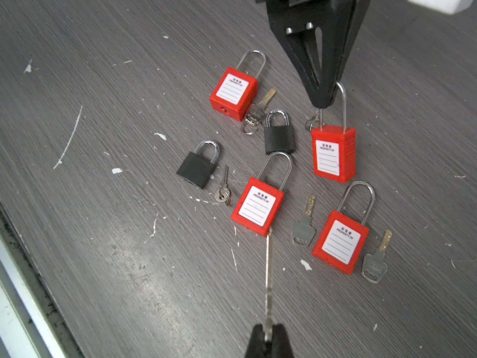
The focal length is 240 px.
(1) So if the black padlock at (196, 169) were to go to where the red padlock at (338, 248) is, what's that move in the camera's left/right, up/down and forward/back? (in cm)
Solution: right by 14.2 centimeters, then down by 7.3 centimeters, then back by 3.2 centimeters
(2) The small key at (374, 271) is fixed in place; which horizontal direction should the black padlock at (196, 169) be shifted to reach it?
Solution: right
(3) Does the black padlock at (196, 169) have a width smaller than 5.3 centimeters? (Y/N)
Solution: Y
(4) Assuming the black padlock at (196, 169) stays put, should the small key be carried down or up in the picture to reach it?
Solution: up
